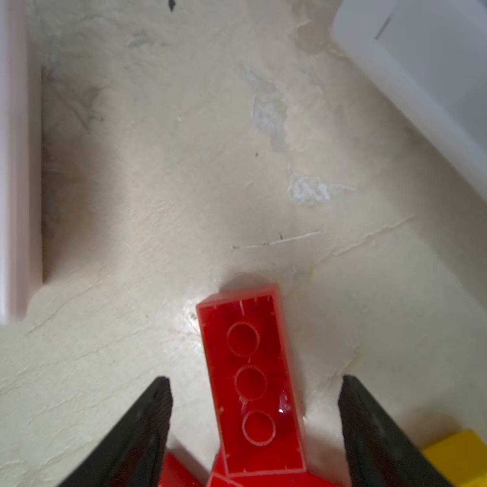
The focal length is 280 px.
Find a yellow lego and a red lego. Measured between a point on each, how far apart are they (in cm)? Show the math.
Yellow lego: at (461, 457), depth ≈ 10.3 cm
Red lego: at (242, 318), depth ≈ 11.0 cm
Offset across the image ≈ 9.5 cm
Depth offset = 11.0 - 10.3 = 0.7 cm
Distance = √(offset across the image² + depth offset²) = √(9.5² + 0.7²) = 9.5 cm
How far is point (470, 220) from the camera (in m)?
0.115
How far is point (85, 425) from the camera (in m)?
0.143
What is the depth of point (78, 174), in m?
0.142
